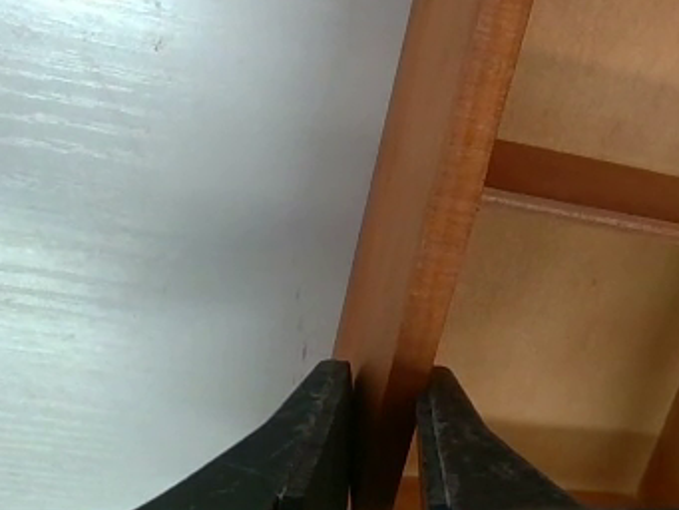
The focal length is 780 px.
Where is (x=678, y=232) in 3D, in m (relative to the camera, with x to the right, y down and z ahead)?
(0.058, -0.004, 0.128)

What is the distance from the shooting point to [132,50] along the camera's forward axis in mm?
153

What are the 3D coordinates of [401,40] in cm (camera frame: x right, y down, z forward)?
(1.3, -4.2, 15.7)

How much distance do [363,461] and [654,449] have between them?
9.7 cm

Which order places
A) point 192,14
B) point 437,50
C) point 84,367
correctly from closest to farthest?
point 437,50
point 192,14
point 84,367

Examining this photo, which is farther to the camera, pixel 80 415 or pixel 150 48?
pixel 80 415

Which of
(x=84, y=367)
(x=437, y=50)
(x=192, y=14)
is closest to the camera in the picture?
(x=437, y=50)

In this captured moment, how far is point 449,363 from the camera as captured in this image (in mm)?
176

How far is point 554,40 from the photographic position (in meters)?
0.156

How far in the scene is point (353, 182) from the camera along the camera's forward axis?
0.543 ft

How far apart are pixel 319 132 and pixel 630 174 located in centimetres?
6.4

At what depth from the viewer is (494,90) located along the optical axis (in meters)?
0.110

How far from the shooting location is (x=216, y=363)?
0.578 feet

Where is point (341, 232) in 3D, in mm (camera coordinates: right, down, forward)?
(1, -5, 169)

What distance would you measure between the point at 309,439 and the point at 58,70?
0.091 m

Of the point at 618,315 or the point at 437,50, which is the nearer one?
the point at 437,50

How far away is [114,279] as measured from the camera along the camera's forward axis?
0.550 ft

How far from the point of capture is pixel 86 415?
177 millimetres

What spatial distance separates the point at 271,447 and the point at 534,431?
0.340ft

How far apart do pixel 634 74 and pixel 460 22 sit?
0.062 metres

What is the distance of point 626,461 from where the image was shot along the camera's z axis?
0.189m

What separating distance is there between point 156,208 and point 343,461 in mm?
71

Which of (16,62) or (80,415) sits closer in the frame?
(16,62)
